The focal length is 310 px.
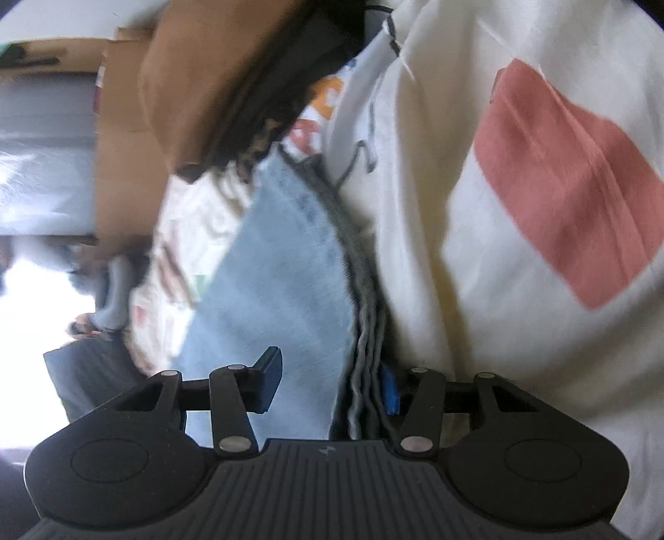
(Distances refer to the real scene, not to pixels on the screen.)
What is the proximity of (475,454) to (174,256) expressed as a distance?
62.1 centimetres

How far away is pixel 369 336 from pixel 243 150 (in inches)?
7.06

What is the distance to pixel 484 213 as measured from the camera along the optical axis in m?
0.082

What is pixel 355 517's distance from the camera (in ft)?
0.125

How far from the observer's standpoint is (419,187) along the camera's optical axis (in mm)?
107

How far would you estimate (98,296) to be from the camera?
2.714 ft

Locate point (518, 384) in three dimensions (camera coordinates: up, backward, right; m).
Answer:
(-0.034, -0.084, 0.061)

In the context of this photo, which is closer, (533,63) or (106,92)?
(533,63)

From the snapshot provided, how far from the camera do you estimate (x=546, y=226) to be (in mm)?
66

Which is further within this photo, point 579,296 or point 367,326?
point 367,326

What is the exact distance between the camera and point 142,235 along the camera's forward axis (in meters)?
0.836

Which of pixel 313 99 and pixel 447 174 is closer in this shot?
pixel 447 174

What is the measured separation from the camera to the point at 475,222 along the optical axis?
0.282 ft

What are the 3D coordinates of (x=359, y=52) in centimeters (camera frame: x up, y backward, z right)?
(12.8, -13.8, 1.5)

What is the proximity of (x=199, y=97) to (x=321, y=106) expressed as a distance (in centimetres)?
9.0

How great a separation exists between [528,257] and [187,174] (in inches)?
9.35

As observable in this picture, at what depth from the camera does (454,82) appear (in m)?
0.091

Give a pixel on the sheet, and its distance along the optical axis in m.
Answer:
(456,207), 0.093 m
